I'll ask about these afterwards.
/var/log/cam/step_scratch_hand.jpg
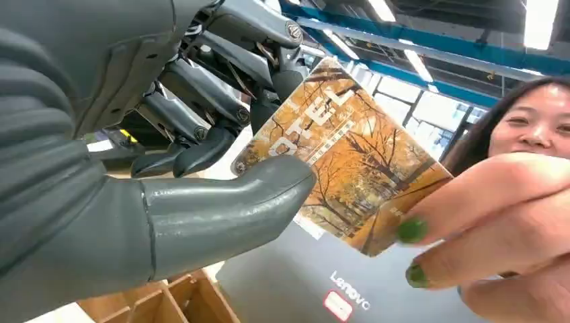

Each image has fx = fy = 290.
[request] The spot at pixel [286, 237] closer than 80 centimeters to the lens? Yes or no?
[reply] yes
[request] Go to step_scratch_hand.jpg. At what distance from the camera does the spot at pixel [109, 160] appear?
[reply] roughly 56.1 centimeters
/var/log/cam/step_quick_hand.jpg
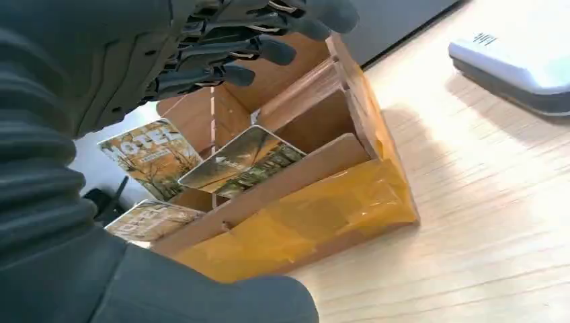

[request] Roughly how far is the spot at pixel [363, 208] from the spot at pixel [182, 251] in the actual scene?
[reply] roughly 12.2 centimeters
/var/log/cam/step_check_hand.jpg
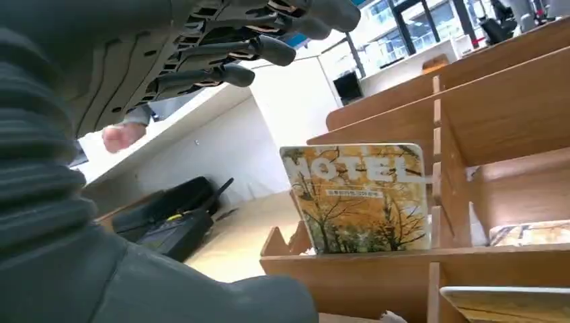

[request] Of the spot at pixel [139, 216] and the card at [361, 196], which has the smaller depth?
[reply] the card at [361, 196]
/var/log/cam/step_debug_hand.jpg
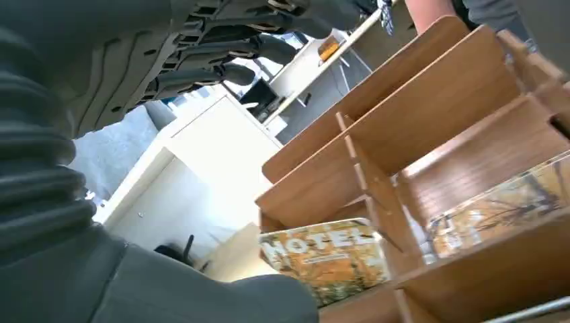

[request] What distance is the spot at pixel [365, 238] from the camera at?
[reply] roughly 12.4 centimeters
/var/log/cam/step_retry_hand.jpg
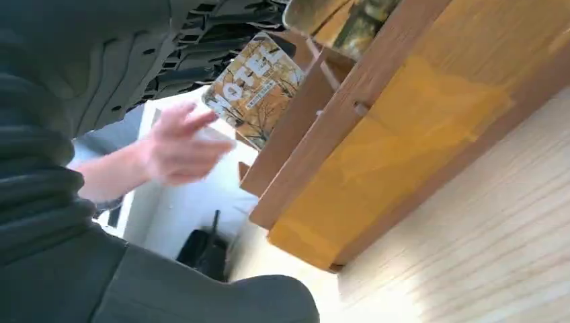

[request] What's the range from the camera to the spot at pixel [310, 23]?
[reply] roughly 10.0 centimeters
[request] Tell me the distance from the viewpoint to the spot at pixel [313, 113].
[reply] roughly 15.8 centimeters
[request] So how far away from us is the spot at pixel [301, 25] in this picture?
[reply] roughly 10.0 centimeters
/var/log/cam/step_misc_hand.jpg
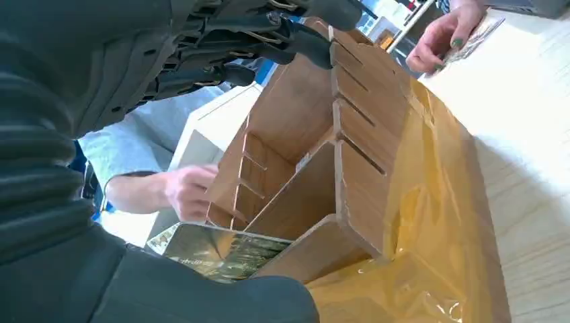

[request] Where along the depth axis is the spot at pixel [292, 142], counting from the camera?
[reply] roughly 26.1 centimeters
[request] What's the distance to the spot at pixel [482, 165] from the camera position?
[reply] roughly 17.8 centimeters
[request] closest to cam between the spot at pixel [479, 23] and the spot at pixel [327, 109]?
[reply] the spot at pixel [327, 109]
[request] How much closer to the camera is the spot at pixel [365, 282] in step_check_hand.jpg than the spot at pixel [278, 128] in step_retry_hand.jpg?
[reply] 2.7 centimeters
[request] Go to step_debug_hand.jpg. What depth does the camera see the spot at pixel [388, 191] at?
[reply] roughly 19.5 centimeters
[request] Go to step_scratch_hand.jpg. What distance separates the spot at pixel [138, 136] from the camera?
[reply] roughly 69.7 centimeters
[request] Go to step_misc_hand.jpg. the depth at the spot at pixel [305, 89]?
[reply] roughly 22.9 centimeters
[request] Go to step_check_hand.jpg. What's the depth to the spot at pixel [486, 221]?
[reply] roughly 16.3 centimeters
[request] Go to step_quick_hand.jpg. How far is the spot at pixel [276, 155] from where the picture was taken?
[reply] roughly 14.6 centimeters
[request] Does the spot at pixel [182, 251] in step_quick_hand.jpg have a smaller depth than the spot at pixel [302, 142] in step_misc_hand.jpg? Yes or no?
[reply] yes
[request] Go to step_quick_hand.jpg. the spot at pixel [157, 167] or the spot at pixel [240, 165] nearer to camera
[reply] the spot at pixel [240, 165]
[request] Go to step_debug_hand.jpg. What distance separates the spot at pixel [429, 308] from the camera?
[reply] roughly 13.8 centimeters
